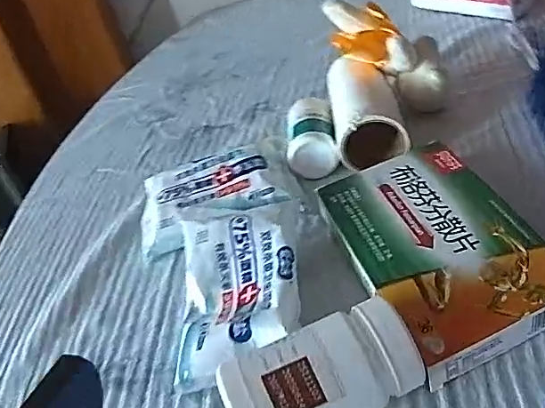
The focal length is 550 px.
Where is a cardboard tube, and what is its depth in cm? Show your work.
Position in the image: (373, 136)
Opposite edges: (333, 120), (396, 99)
Apparent size = √((396 − 333)² + (120 − 99)²) = 66 px
Physical size ≈ 4.6 cm
Distance = focal length × physical size ÷ apparent size = 550 × 4.6 ÷ 66 = 38.3 cm
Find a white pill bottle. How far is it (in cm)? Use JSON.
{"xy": [288, 392], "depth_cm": 23.9}
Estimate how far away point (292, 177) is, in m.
0.37
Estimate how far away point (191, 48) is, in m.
0.67
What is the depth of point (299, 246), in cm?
34.7
